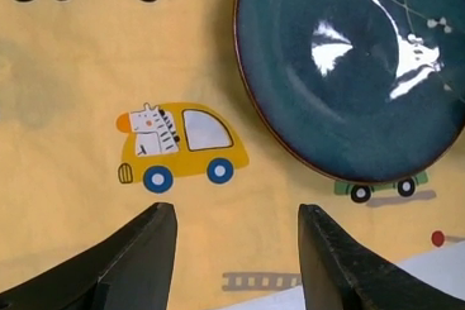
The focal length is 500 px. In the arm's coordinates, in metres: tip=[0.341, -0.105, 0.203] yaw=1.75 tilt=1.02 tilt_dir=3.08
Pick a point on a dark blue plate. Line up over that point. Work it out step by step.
Dark blue plate: at (357, 38)
Where the gripper would land: (142, 207)
Offset right in the image ≈ 0.162 m
Offset up in the image ≈ 0.128 m
Image right, in the arm's axes = (cos(yaw), sin(yaw)) = (cos(1.75), sin(1.75)) = (-0.178, 0.984)
Image up, in the arm's axes = (-sin(yaw), cos(yaw)) = (-0.984, -0.178)
Move = offset right × image right + offset up × image up = 0.162 × (-0.178, 0.984) + 0.128 × (-0.984, -0.178) = (-0.155, 0.137) m
Goal = tip + move = (0.341, -0.105) + (-0.155, 0.137) = (0.186, 0.032) m
Distance to move = √((-0.155)² + 0.137²) = 0.207 m
Lined up already (within 0.02 m)? 0.207 ≥ 0.02, so no
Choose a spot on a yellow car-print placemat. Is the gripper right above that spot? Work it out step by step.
Yellow car-print placemat: at (74, 38)
Where the gripper would land: (142, 207)
Offset right in the image ≈ -0.045 m
Offset up in the image ≈ 0.107 m
Image right, in the arm's axes = (cos(yaw), sin(yaw)) = (cos(1.75), sin(1.75)) = (-0.178, 0.984)
Image up, in the arm's axes = (-sin(yaw), cos(yaw)) = (-0.984, -0.178)
Move = offset right × image right + offset up × image up = -0.045 × (-0.178, 0.984) + 0.107 × (-0.984, -0.178) = (-0.097, -0.063) m
Goal = tip + move = (0.341, -0.105) + (-0.097, -0.063) = (0.244, -0.168) m
Distance to move = √((-0.097)² + (-0.063)²) = 0.116 m
Lined up (within 0.02 m)? 0.116 ≥ 0.02, so no
